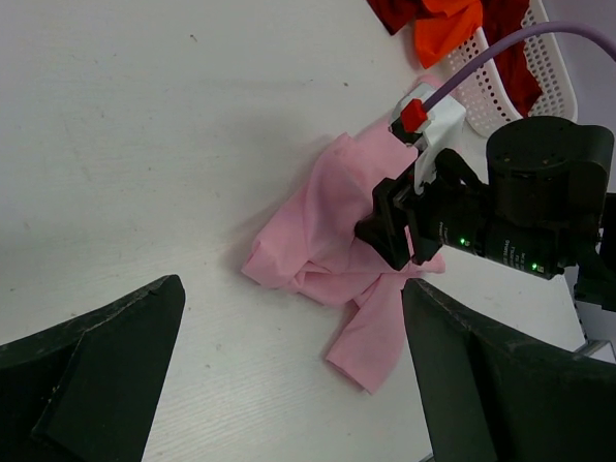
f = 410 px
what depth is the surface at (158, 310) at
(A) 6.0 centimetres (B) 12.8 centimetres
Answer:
B
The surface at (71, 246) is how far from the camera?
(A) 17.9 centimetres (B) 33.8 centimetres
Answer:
B
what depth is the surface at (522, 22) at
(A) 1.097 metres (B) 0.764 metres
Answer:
B
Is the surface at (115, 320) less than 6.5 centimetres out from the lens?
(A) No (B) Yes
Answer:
A
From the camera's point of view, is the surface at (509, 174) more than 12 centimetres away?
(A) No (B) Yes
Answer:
B
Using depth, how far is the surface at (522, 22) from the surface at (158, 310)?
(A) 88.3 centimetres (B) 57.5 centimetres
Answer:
A
